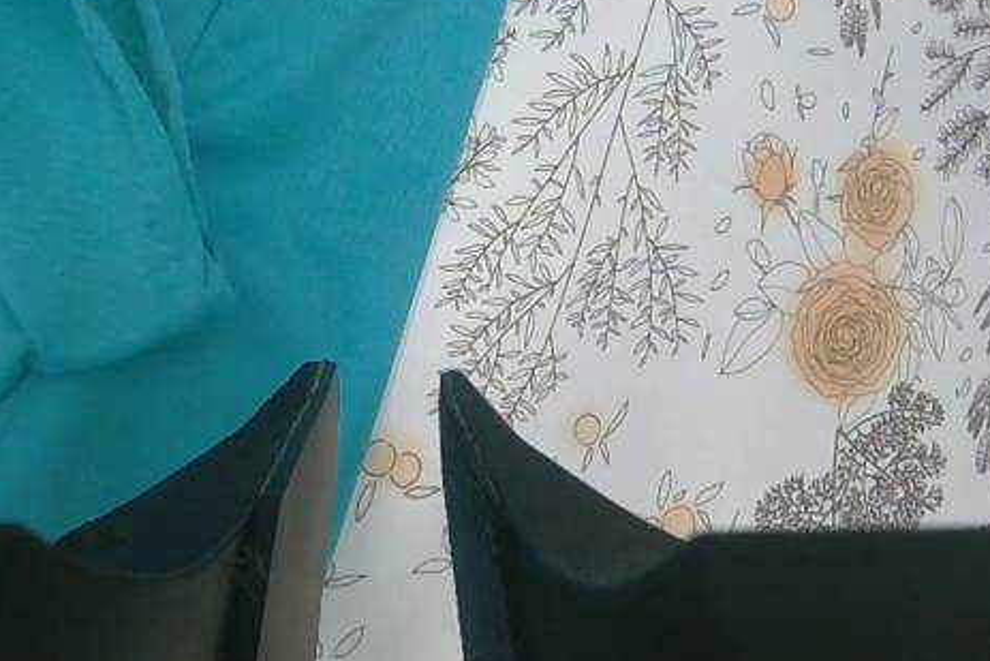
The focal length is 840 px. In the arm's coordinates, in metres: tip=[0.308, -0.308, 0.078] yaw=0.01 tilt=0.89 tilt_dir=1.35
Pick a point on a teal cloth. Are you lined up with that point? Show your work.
Teal cloth: at (103, 52)
Going straight down, the gripper lands at: (324, 354)
Gap right in the picture ≈ -0.048 m
Gap up in the picture ≈ 0.063 m
Picture right, in the arm's axes = (cos(yaw), sin(yaw)) = (cos(0.01), sin(0.01)) = (1.000, 0.010)
Picture up, in the arm's axes = (-sin(yaw), cos(yaw)) = (-0.010, 1.000)
Move = gap right × picture right + gap up × picture up = -0.048 × (1.000, 0.010) + 0.063 × (-0.010, 1.000) = (-0.049, 0.063) m
Target = tip + move = (0.308, -0.308) + (-0.049, 0.063) = (0.259, -0.245) m
Length of the move = √((-0.049)² + 0.063²) = 0.080 m
Lined up (within 0.02 m)? 0.080 ≥ 0.02, so no
